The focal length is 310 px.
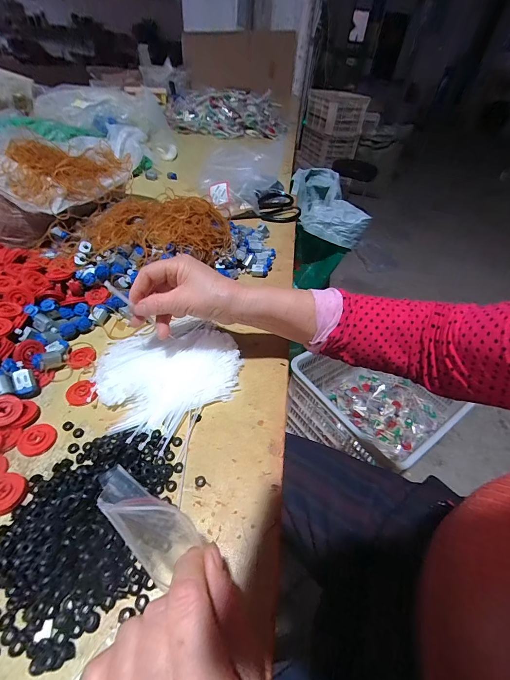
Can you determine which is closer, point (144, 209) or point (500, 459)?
point (144, 209)

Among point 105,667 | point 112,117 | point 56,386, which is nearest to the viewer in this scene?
point 105,667

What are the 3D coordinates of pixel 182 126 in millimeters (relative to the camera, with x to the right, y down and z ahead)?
(-285, -844, 1239)

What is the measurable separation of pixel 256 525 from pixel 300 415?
30.02 inches

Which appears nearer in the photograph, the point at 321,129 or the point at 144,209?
the point at 144,209

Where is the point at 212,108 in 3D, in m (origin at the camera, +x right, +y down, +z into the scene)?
(-0.175, -0.953, 1.290)

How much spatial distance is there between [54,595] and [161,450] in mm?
124

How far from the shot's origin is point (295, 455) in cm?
52.3

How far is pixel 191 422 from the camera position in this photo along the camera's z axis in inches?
13.22

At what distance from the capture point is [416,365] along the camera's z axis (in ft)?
1.170

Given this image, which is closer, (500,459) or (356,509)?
(356,509)

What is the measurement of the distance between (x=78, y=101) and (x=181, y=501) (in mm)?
1317

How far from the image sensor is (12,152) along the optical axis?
501 millimetres

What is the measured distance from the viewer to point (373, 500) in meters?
0.440

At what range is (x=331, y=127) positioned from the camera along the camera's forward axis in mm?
2147

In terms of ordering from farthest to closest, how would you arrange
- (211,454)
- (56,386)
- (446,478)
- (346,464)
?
(446,478), (346,464), (56,386), (211,454)

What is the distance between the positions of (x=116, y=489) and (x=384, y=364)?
0.299 metres

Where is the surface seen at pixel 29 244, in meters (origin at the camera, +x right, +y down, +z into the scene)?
(-0.392, -0.166, 0.546)

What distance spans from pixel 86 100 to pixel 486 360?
1367 mm

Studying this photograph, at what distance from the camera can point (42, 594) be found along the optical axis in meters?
0.221

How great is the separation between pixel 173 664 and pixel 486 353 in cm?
31.0

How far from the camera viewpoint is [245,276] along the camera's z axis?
54.1cm

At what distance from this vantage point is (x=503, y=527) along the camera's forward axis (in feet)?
0.738
